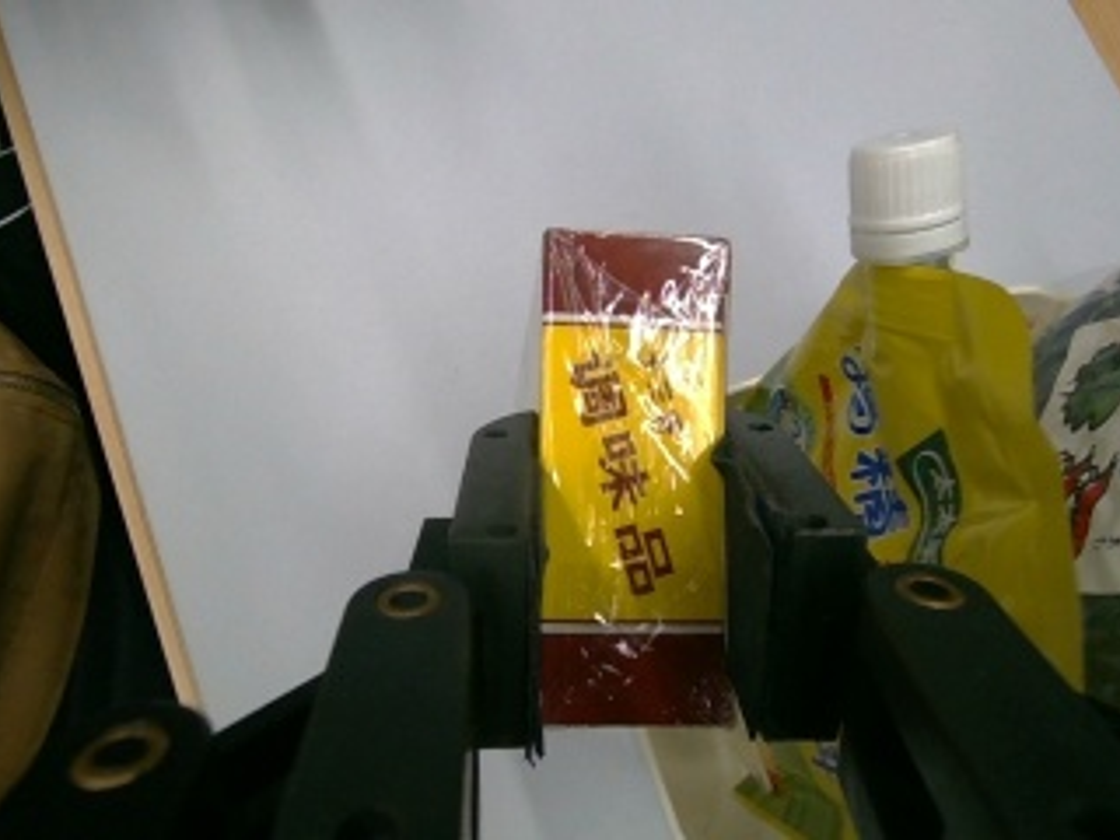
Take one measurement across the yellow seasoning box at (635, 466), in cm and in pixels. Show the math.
Physical size ≈ 6.5 cm
Opposite edges: (635, 236), (635, 722)
Size in the image = 722 - 236 = 486 px
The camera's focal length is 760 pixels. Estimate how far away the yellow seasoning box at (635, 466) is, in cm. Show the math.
Distance from the camera = focal length * physical size / size in the image = 760 * 6.5 / 486 = 10.2 cm
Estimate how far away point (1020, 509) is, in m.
0.13
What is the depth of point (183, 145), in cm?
34.7
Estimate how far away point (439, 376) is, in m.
0.33
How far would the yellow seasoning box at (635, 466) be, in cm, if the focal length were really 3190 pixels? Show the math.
Distance from the camera = focal length * physical size / size in the image = 3190 * 6.5 / 486 = 42.7 cm
